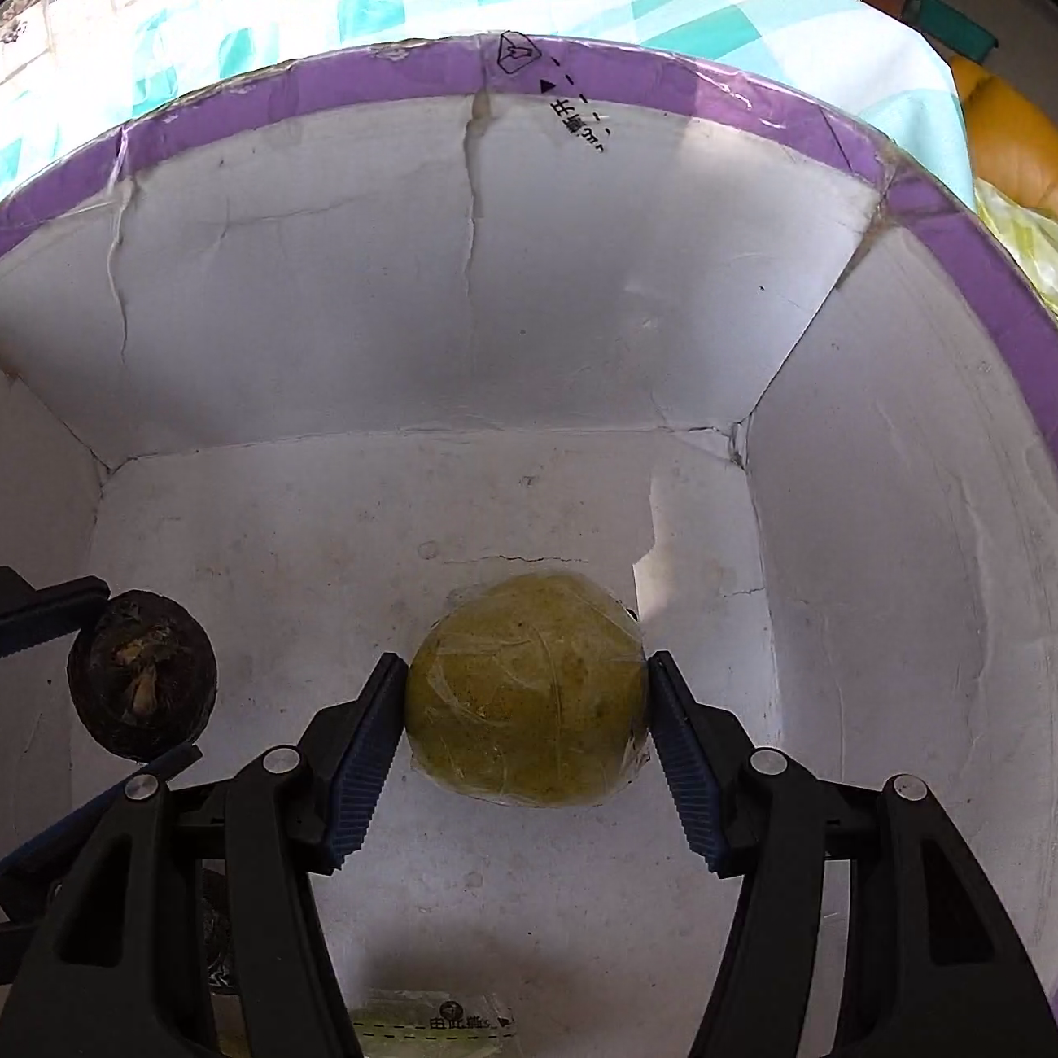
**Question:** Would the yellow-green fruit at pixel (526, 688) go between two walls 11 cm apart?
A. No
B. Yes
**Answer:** B. Yes

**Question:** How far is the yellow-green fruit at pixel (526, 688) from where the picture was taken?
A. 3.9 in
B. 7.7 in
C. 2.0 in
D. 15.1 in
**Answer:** A. 3.9 in

